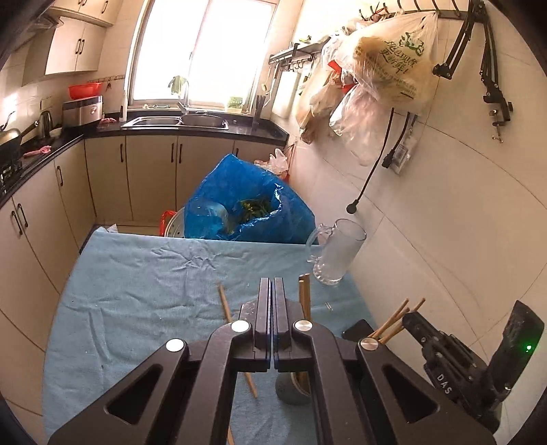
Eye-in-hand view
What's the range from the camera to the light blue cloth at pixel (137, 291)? Around 13.6in.
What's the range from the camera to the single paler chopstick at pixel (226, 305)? Around 15.1in.
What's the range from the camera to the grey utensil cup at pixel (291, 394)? Around 9.0in.
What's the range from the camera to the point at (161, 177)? Around 49.2in.
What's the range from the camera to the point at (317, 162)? Around 37.3in.
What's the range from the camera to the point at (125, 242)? Around 16.9in.
